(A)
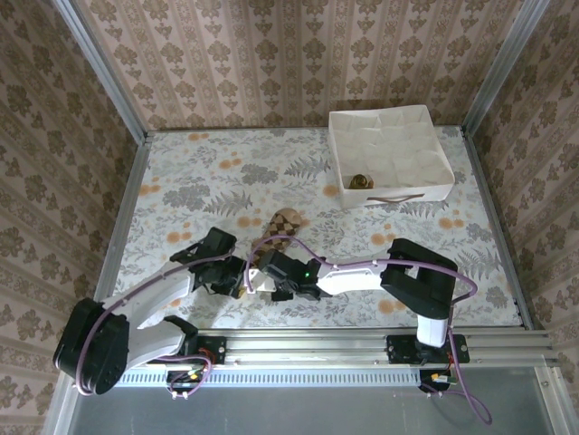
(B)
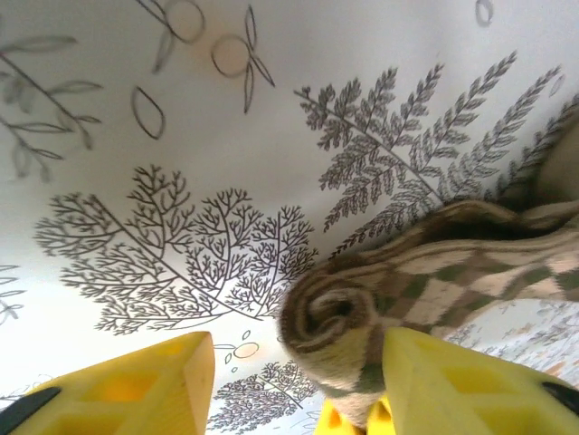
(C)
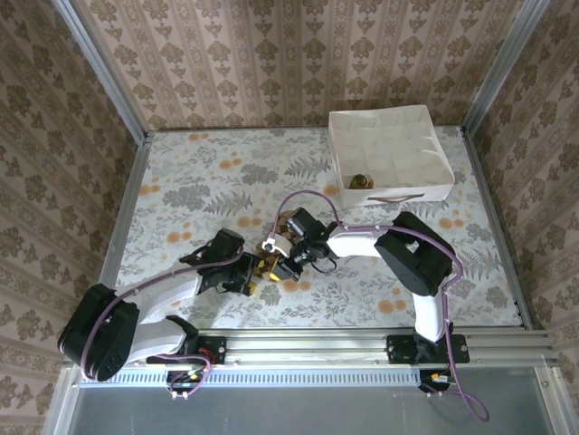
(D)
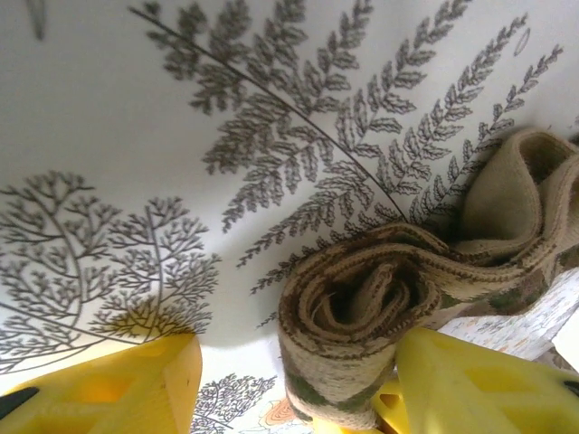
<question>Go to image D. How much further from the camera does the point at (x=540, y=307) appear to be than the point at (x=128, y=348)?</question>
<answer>22.2 centimeters</answer>
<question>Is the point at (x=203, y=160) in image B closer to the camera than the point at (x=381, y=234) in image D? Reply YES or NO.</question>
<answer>YES</answer>
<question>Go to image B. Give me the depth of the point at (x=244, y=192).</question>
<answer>7.9 centimeters</answer>
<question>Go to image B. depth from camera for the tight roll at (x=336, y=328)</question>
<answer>9.7 centimeters</answer>
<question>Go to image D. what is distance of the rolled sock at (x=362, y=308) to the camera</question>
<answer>8.8 centimeters</answer>
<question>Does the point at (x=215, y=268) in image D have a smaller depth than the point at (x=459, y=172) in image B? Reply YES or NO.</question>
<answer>YES</answer>
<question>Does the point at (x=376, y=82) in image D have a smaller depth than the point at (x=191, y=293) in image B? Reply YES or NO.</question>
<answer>YES</answer>
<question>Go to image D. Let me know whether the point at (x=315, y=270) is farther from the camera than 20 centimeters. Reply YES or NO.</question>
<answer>NO</answer>
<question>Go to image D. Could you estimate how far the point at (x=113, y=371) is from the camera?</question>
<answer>7.2 centimeters</answer>
